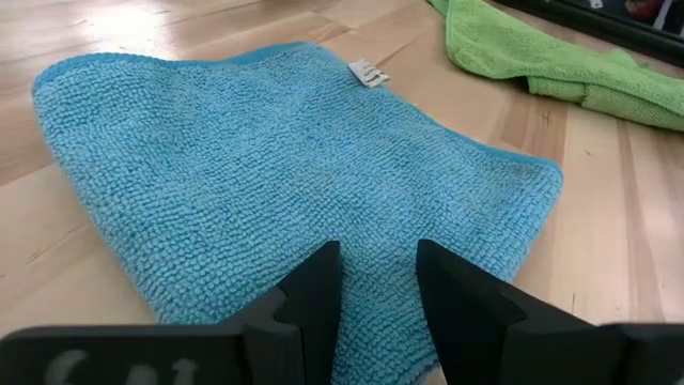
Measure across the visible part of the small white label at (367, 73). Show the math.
True size ~ 2.0 cm
Edges: (352, 62), (379, 82)
Size in pixels = sqrt((379 - 352)**2 + (82 - 62)**2) = 34 px
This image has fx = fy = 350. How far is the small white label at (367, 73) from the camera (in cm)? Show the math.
Distance = focal length * true size / size in pixels = 350 * 2.0 / 34 = 20.6 cm
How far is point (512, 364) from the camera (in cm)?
5.6
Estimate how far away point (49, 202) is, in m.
0.11
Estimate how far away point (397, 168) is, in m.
0.15
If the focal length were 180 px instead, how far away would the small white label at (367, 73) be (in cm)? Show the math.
Distance = focal length * true size / size in pixels = 180 * 2.0 / 34 = 10.6 cm
